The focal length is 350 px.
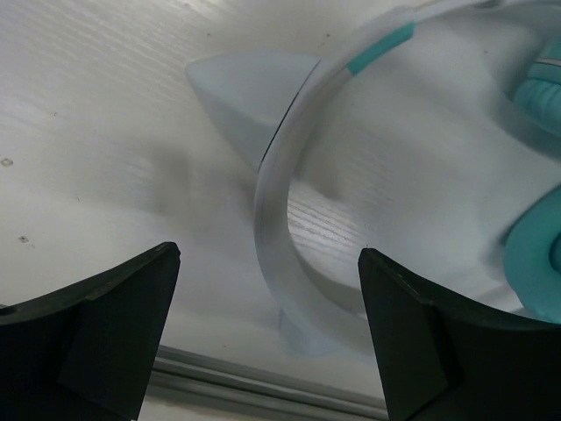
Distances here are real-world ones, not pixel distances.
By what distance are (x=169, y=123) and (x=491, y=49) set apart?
0.139m

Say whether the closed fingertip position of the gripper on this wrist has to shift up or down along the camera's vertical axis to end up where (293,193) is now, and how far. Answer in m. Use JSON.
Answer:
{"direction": "up", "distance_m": 0.026}

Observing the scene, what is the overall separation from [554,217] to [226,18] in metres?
0.174

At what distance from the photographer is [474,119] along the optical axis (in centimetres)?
15.8

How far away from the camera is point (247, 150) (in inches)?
6.04

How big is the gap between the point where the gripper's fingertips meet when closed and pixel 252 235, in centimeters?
2.7

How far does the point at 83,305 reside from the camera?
82 millimetres

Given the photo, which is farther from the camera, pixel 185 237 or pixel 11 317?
pixel 185 237

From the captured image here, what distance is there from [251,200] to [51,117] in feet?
0.294

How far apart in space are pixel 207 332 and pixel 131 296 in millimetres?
105

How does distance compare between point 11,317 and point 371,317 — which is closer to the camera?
point 11,317

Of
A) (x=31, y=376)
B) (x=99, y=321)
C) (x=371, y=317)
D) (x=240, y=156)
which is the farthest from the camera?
(x=240, y=156)

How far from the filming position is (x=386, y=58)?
0.141 metres

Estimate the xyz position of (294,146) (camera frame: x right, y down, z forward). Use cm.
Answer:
(0.6, -3.0, 15.5)

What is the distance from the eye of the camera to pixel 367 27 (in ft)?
0.443

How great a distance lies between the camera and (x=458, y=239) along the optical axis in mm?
189

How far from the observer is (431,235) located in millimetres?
186

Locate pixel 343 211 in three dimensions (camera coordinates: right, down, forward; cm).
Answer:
(3.1, -0.1, 17.3)

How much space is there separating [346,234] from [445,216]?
5.4 centimetres

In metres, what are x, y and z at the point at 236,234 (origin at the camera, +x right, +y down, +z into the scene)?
(-0.022, 0.011, 0.173)

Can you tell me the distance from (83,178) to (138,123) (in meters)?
0.037

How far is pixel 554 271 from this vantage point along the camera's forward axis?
0.156m

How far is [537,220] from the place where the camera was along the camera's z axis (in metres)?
0.170

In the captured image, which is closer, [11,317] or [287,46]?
[11,317]

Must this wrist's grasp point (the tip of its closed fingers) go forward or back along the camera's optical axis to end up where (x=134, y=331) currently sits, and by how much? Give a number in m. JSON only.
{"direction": "back", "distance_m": 0.040}

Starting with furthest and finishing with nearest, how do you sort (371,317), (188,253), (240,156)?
(188,253), (240,156), (371,317)

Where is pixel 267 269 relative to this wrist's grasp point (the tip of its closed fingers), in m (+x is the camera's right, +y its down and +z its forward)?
(-0.001, 0.013, 0.034)
